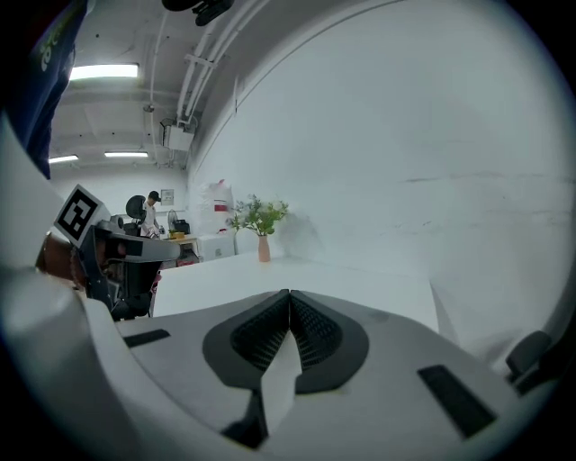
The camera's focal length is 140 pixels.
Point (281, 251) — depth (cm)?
77.0
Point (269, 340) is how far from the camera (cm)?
7.7
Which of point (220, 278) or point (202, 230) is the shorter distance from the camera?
point (220, 278)
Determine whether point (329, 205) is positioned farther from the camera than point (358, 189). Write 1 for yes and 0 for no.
1
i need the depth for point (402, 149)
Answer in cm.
32.2
